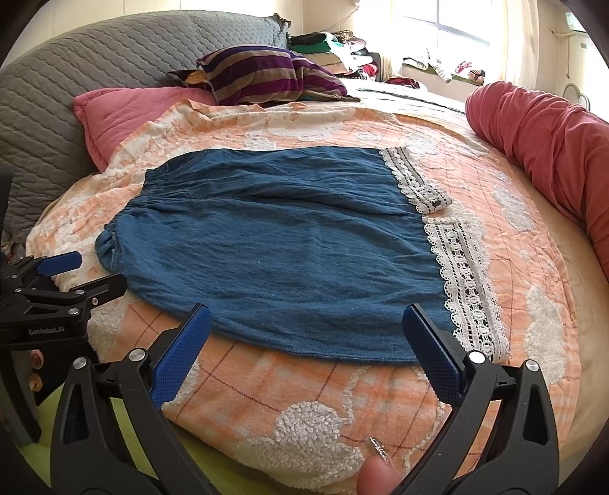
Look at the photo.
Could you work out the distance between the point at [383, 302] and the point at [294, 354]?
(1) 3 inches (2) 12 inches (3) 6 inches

(1)

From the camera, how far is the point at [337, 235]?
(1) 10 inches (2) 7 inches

(1)

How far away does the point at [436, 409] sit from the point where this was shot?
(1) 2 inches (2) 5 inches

(2)

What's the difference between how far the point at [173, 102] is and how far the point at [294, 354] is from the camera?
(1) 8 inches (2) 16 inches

(2)

